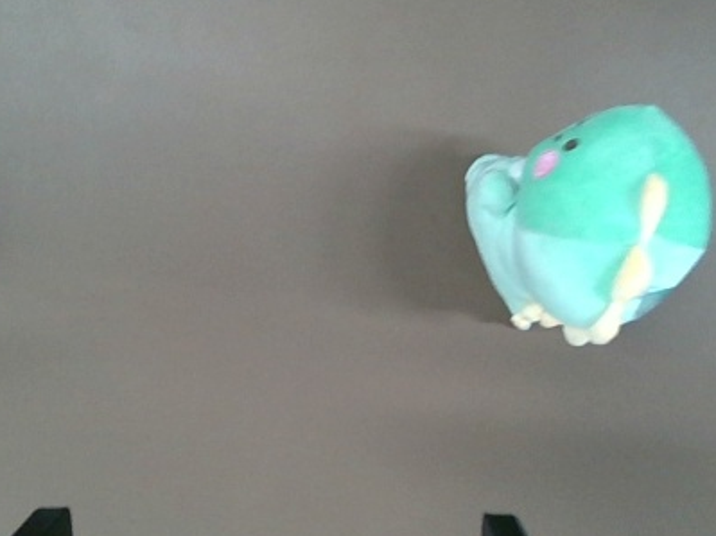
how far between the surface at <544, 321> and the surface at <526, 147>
14.7 cm or so.

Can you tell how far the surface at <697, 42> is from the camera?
The surface at <697, 42> sits about 52.3 cm away.

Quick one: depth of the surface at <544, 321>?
Maybe 45.6 cm.

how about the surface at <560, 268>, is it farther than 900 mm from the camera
No

